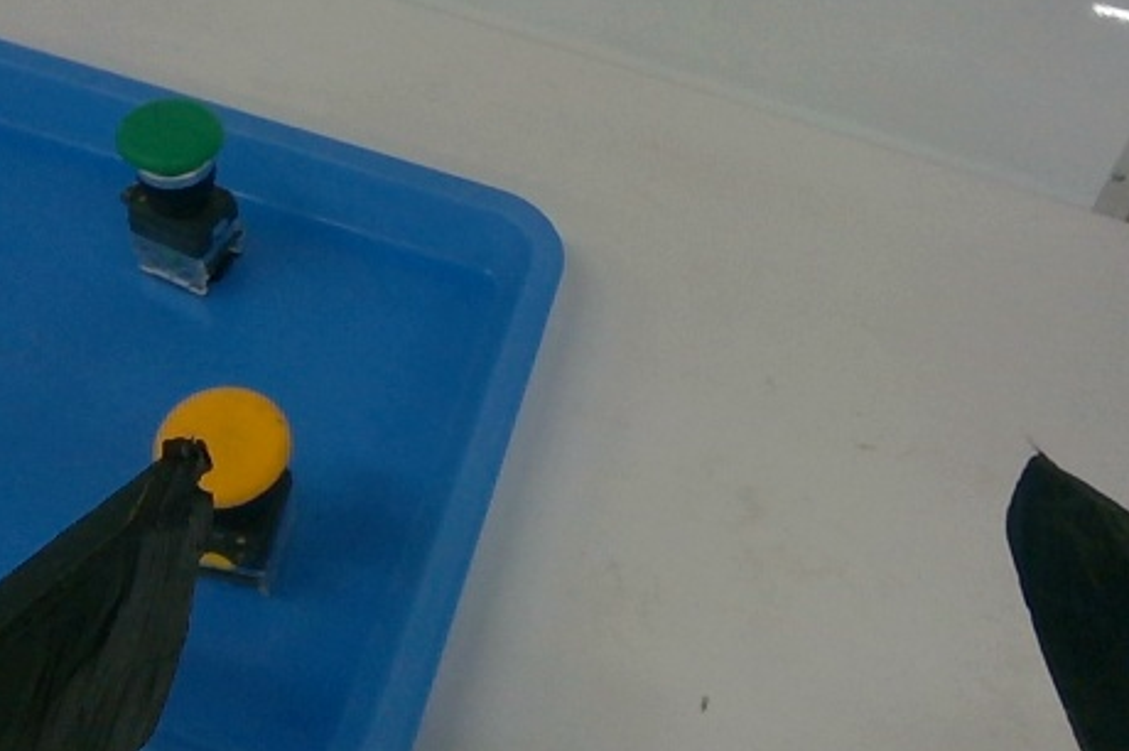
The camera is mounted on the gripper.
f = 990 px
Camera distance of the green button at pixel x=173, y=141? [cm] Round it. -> 35 cm.
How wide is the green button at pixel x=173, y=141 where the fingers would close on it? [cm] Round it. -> 4 cm.
